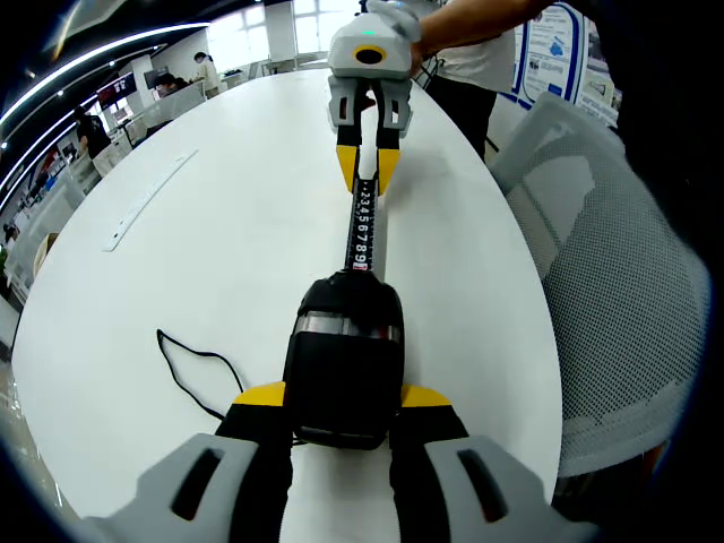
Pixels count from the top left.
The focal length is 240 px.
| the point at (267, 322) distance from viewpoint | 17.7 centimeters |
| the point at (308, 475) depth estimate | 11.1 centimeters |
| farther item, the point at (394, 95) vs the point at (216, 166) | the point at (216, 166) |
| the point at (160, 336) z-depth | 16.5 centimeters |
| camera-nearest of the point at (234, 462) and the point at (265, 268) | the point at (234, 462) |
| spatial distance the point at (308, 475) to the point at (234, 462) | 10.0 centimeters |
